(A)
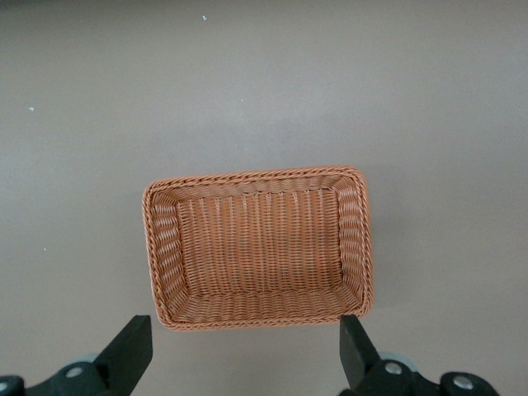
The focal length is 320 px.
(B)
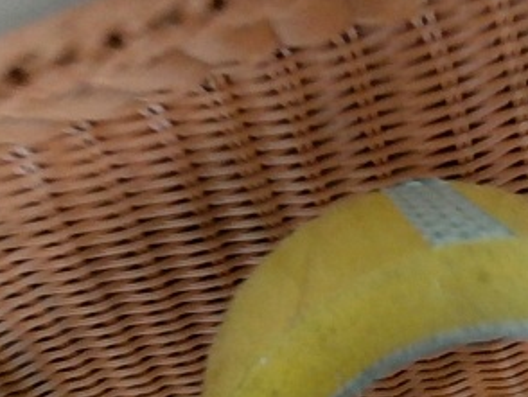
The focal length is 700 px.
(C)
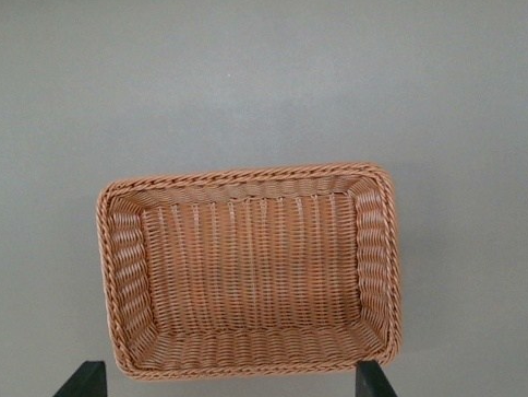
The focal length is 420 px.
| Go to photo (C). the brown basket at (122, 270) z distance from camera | 50 centimetres |
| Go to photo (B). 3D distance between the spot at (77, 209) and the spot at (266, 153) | 6 centimetres |
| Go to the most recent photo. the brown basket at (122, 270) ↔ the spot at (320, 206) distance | 26 centimetres |
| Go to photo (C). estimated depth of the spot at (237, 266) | 54 centimetres |
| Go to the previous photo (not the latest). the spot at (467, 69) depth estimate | 21 centimetres |
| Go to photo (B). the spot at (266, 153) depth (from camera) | 22 centimetres |
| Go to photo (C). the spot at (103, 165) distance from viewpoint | 55 centimetres |
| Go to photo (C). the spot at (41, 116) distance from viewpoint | 54 centimetres |
